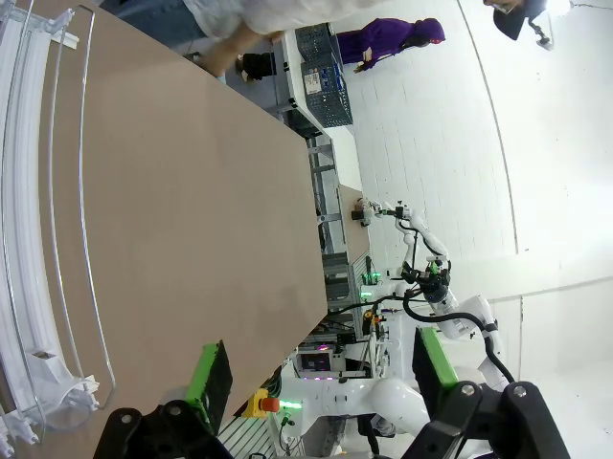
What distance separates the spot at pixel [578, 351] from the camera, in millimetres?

Around 3430 mm.

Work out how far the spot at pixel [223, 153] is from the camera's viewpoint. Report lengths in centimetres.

The camera is 60.1 cm from the spot at pixel [223, 153].

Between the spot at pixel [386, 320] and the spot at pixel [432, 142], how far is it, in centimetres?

approx 221.8 cm

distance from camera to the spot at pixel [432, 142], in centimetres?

Somewhere near 388.7 cm.

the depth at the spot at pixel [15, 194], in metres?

Depth: 0.220 m.

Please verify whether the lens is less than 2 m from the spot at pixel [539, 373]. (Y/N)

N.

